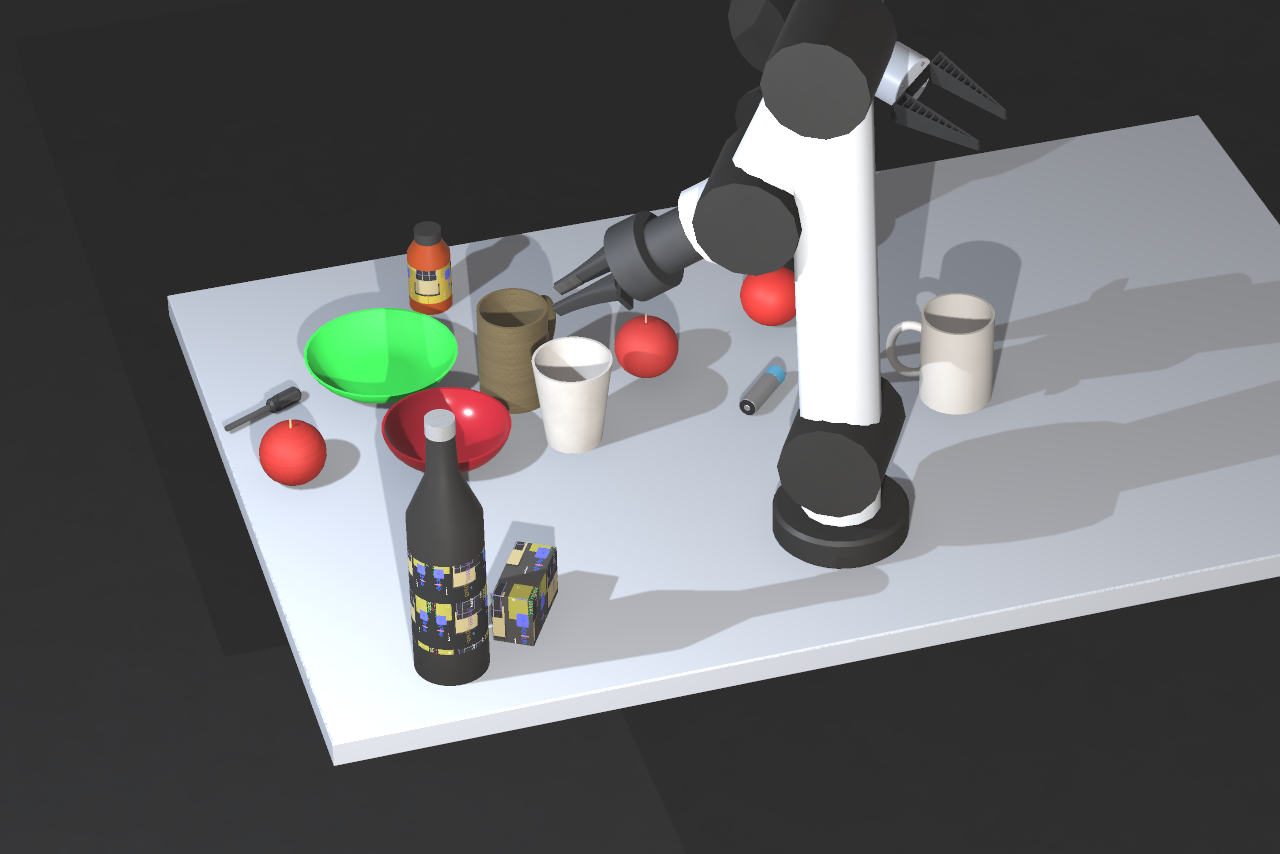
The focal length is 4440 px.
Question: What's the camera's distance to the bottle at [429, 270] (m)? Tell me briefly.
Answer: Looks like 4.88 metres.

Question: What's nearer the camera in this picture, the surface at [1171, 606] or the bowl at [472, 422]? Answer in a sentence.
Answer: The bowl at [472, 422] is closer.

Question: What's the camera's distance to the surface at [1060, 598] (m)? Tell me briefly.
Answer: Around 4.49 metres.

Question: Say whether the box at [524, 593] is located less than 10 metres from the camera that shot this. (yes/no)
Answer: Yes.

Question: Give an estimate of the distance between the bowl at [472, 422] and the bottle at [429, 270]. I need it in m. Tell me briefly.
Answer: Roughly 0.23 metres.

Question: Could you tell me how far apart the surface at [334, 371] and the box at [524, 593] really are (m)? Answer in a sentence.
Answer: I'd say 0.51 metres.

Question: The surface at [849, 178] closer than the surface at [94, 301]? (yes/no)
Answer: Yes.

